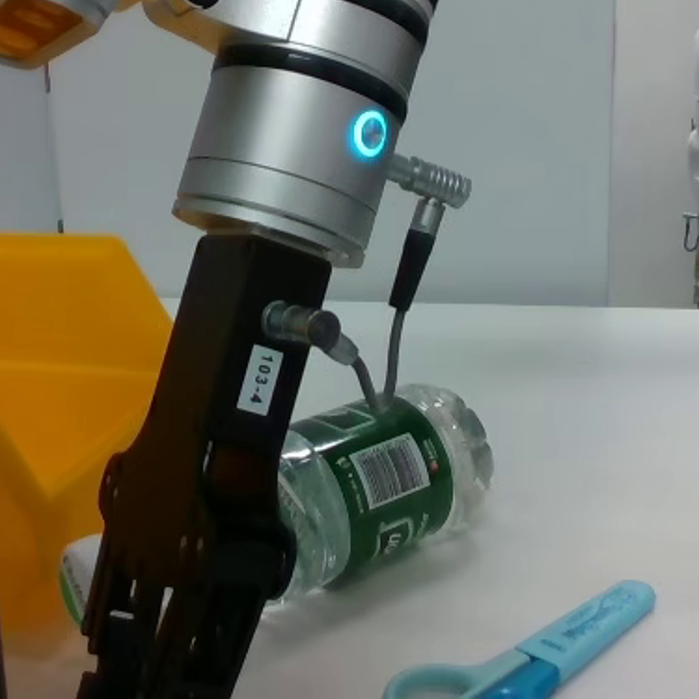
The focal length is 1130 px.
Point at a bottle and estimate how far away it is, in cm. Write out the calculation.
Location: (371, 483)
Endpoints: (339, 409), (396, 551)
Apparent size = sqrt((396 - 339)**2 + (551 - 409)**2) = 153 px
Actual size ~ 5.7 cm
Depth = focal length * actual size / apparent size = 1130 * 5.7 / 153 = 42.1 cm
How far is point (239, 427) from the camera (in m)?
0.296
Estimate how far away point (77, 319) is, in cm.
51.9
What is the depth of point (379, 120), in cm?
30.5
